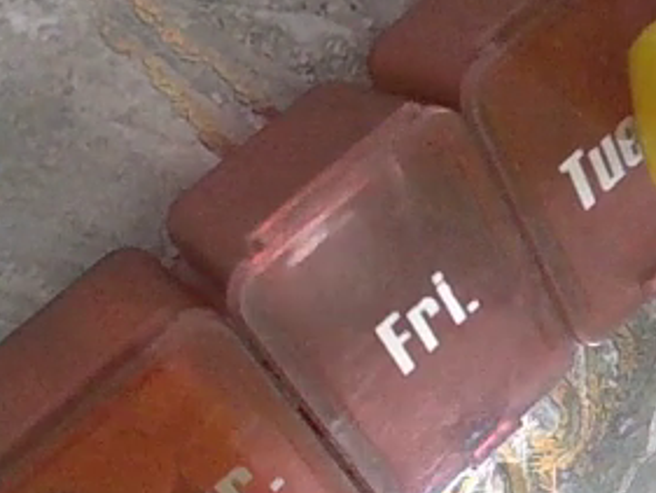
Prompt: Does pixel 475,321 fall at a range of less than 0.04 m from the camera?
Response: no

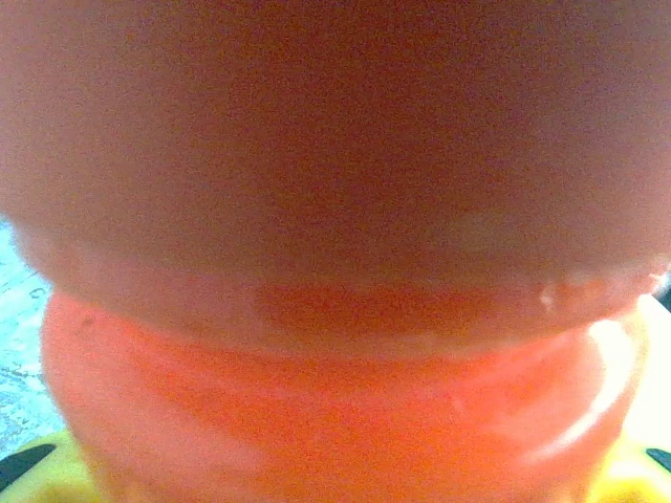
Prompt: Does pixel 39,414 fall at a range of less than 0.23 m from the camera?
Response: no

